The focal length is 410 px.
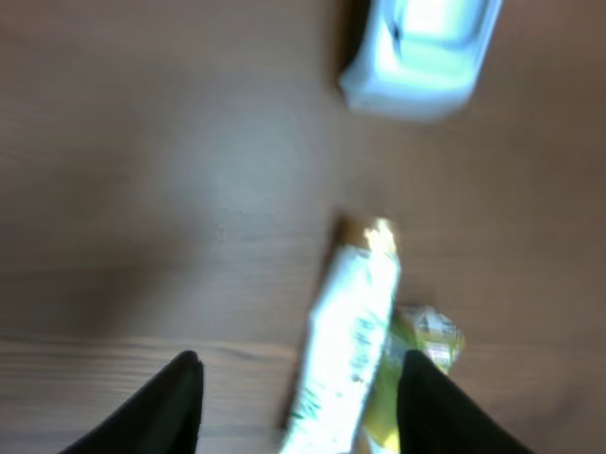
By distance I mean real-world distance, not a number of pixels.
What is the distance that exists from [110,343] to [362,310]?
191 millimetres

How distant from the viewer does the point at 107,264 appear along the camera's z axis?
0.29 m

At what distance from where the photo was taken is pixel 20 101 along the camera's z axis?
266 mm

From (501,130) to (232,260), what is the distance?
27.5 centimetres

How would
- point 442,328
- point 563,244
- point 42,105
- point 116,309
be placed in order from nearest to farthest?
point 42,105 → point 116,309 → point 442,328 → point 563,244

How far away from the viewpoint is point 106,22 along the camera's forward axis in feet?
0.91

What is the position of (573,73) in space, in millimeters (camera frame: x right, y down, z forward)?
(264, -150, 403)

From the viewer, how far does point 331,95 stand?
331 mm

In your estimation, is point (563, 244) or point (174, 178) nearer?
point (174, 178)

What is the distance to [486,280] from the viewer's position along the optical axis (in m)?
0.40

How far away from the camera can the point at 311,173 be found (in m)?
0.33

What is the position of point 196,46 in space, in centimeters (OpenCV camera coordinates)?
(-7.8, -13.2, 29.6)

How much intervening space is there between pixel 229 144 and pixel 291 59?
0.08m

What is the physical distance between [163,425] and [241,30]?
0.30m

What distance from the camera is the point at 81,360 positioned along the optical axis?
0.29 meters

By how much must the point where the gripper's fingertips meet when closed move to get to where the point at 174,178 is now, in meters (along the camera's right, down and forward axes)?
(-0.092, -0.070, 0.206)

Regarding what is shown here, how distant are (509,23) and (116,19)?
1.093ft

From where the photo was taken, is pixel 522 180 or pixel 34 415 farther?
pixel 522 180

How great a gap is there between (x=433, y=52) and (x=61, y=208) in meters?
0.28

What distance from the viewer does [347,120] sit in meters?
0.34

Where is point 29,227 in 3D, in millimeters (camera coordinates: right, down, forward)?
(-188, 0, 276)

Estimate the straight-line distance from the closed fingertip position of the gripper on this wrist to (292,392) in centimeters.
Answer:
27.6

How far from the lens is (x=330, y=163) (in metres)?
0.34

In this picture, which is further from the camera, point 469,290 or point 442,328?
point 469,290

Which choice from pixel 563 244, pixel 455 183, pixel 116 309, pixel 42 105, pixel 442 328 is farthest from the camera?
pixel 563 244

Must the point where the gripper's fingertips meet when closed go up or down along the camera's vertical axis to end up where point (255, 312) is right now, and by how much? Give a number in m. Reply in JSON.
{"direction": "down", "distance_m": 0.035}

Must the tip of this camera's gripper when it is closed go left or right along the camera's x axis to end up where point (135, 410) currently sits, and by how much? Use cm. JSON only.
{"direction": "left", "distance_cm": 2.4}
